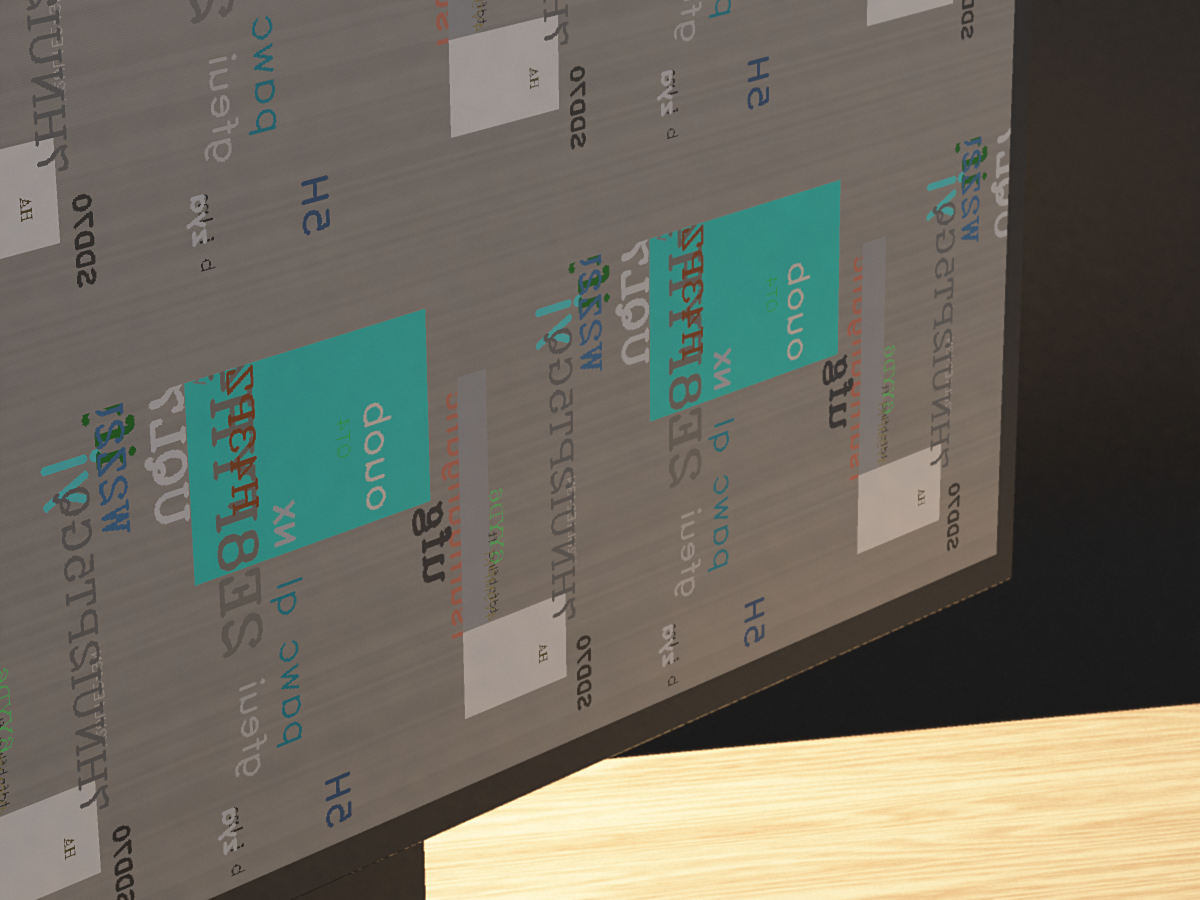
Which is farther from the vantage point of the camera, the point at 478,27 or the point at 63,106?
the point at 478,27

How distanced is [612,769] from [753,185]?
1.231 ft

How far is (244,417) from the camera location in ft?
2.914

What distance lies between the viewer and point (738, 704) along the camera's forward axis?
159.7cm

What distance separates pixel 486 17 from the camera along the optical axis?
915mm

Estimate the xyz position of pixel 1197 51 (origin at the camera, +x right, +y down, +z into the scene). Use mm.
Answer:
(260, -173, 1532)

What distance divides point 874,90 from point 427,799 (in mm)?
248

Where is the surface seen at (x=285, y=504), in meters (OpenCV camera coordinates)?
(-0.081, 0.014, 0.906)

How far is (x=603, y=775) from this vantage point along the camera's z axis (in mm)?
1321

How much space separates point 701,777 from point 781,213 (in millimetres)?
355

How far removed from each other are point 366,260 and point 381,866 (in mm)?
181

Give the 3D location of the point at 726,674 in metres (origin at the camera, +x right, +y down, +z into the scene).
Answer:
(0.038, 0.067, 1.054)

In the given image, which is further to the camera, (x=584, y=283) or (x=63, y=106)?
(x=584, y=283)

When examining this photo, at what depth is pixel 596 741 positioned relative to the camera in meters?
1.018

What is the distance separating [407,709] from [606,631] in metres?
0.077

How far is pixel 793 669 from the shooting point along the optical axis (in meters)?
1.077

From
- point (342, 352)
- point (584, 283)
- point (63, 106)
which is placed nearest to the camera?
point (63, 106)

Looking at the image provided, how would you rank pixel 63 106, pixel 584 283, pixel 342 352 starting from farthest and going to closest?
1. pixel 584 283
2. pixel 342 352
3. pixel 63 106

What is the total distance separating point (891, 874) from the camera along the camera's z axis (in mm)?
1244

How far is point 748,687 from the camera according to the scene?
41.86 inches

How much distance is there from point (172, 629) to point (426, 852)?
1.281 ft

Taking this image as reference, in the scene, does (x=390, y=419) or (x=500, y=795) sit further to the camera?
(x=500, y=795)

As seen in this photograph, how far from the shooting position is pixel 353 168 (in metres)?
0.894
